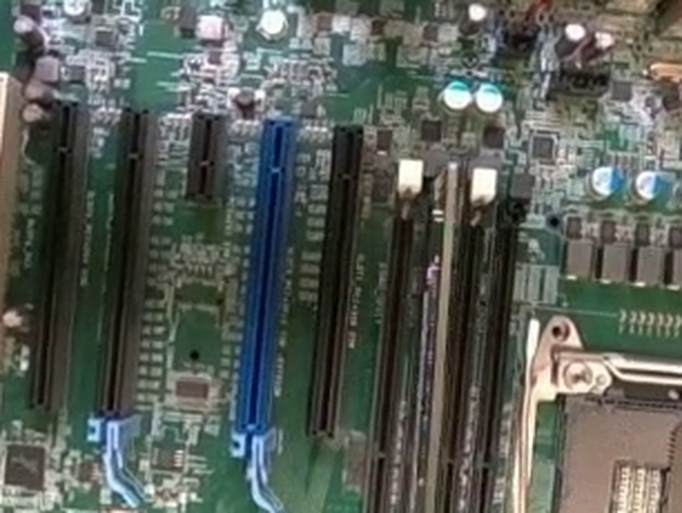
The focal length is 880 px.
- Using depth, how far is the spot at (23, 206) from the empty CPU socket near (634, 478) in m? A rough figure will do. Number only.
= 0.20
- Any idea how far the spot at (96, 233) is from the spot at (259, 179) in m? A rough figure will do. Number only.
= 0.05
- How far does the empty CPU socket near (634, 478) lie from the point of view of this shot in m? A rough figure will do. Number only.
= 0.25
- Is the spot at (23, 206) nearer than 0.6 meters to the camera or not? Yes or no?
= yes
- How far into the scene is the spot at (547, 226), counting from the camera in m? A rough figure will do. Number only.
= 0.26
- Estimate, in the real 3D scene, the distance from the spot at (511, 357) to the spot at (112, 117). (Unit: m) A rough figure will do. Number only.
= 0.14
- From the viewpoint of this shot, is the spot at (112, 117) under 0.4 meters away? Yes or no?
= yes
